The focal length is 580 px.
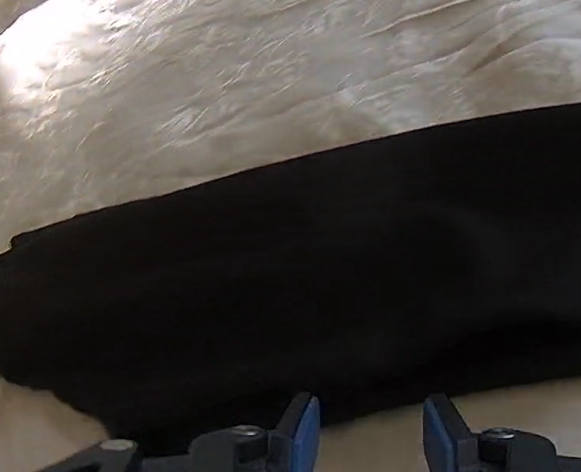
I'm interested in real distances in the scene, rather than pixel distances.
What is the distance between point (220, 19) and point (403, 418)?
19.06 inches

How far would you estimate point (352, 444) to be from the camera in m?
0.239

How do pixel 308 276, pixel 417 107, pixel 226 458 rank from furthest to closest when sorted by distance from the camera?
pixel 417 107 > pixel 308 276 > pixel 226 458

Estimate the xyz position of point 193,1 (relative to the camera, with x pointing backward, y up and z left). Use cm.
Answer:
(-67.7, 28.9, 12.6)

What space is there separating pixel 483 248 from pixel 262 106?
23.8cm

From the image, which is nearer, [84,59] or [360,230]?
[360,230]

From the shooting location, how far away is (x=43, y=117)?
72.0 cm

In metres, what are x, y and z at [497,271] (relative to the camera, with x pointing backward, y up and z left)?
(-0.238, -0.015, -0.088)

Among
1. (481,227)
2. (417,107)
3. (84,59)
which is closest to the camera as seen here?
(481,227)

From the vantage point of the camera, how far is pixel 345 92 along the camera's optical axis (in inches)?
15.14

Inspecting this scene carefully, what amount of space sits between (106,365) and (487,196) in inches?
9.52

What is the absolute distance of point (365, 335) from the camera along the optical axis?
0.257 m

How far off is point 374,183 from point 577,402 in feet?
0.497

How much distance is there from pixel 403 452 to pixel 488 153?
14.7 cm

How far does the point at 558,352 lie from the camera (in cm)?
21.0

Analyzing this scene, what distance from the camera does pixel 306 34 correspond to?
18.49 inches

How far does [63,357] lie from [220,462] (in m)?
0.320

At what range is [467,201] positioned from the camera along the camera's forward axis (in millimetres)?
264

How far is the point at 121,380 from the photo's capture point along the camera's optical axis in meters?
0.329

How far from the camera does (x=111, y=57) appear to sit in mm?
714

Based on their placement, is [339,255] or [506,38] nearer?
[339,255]

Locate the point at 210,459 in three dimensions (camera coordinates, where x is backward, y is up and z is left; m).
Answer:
(-0.086, -0.034, 0.013)

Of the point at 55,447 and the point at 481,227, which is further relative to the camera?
the point at 55,447
